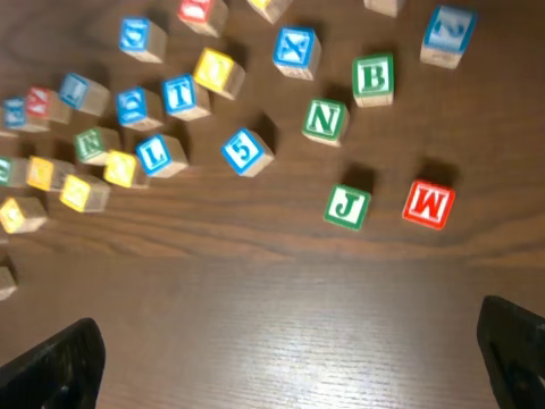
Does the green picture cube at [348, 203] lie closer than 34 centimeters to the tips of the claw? yes
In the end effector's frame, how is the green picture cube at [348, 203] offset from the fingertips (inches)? right: 2.1 inches, down: 1.9 inches, forward: 7.5 inches
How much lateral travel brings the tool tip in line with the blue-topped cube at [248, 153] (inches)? left: 1.1 inches
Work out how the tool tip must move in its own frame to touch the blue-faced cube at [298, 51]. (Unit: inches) right: 0.6 inches, up: 2.3 inches, forward: 9.9 inches
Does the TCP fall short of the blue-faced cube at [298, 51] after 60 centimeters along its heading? no
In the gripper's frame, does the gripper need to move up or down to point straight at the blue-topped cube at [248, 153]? down
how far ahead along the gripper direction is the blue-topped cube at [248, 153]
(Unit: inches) 9.1 inches
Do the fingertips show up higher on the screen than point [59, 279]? no
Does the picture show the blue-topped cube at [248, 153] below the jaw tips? no
